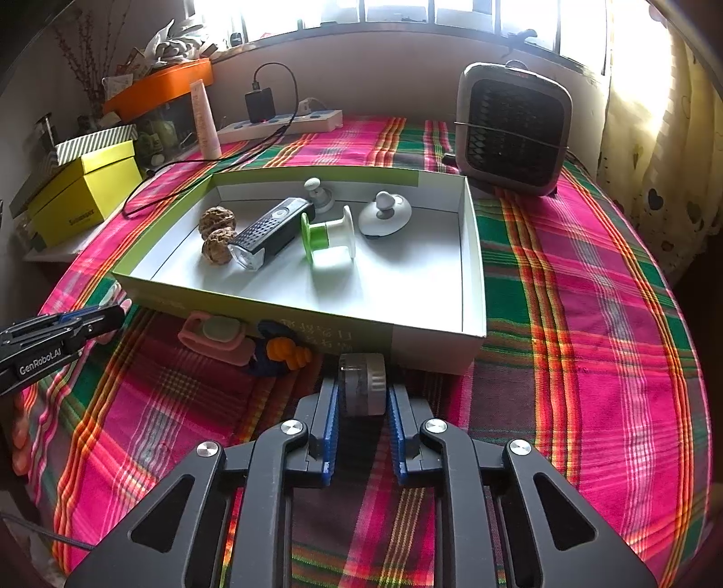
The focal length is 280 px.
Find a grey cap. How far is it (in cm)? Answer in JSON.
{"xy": [361, 385], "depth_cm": 10.1}
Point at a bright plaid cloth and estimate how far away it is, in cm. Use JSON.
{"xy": [565, 289], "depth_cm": 15.8}
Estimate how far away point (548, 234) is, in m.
0.199
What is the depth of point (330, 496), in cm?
9.6
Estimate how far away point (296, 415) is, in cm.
8.4
